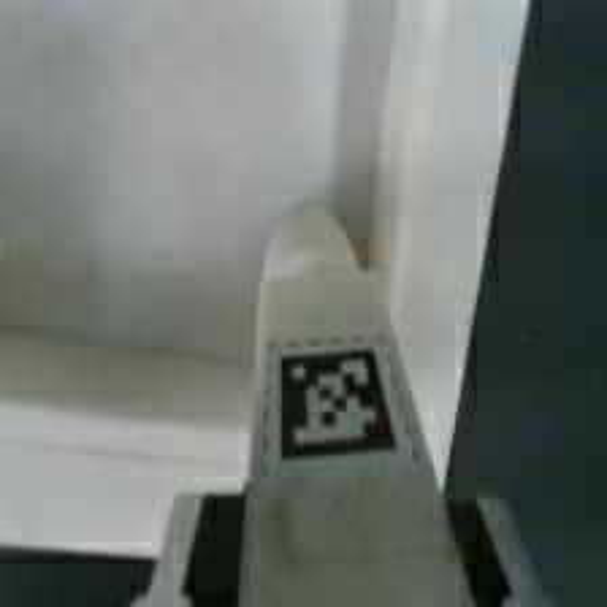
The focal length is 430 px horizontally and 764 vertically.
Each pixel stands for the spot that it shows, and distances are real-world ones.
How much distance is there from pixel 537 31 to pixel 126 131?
0.436ft

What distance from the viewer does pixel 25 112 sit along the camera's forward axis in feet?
0.425

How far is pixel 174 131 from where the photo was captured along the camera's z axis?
134 mm

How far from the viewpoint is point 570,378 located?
169 mm

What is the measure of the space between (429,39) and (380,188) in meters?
0.034

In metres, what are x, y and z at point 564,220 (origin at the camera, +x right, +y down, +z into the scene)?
(0.093, -0.016, 0.155)

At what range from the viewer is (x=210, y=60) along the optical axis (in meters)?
0.131

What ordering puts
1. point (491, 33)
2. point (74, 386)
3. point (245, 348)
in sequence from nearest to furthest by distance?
point (491, 33) → point (74, 386) → point (245, 348)

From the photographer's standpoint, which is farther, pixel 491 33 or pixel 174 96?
pixel 174 96

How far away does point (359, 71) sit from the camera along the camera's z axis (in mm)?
135

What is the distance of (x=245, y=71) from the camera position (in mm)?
132

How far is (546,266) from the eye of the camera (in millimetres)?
158

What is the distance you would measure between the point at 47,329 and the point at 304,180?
0.297ft

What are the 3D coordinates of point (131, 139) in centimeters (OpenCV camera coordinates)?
(-5.5, -2.8, 13.4)

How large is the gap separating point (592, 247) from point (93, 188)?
0.174 metres

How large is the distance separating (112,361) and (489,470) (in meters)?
0.145

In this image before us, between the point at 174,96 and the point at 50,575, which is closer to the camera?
the point at 174,96

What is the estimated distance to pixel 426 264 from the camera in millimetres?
123

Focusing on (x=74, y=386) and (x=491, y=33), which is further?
(x=74, y=386)

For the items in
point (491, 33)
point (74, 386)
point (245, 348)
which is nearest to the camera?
point (491, 33)

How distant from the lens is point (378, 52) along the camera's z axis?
135 millimetres

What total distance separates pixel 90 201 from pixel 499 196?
0.137 m

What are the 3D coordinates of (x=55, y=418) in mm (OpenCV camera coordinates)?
(-73, 19, 124)
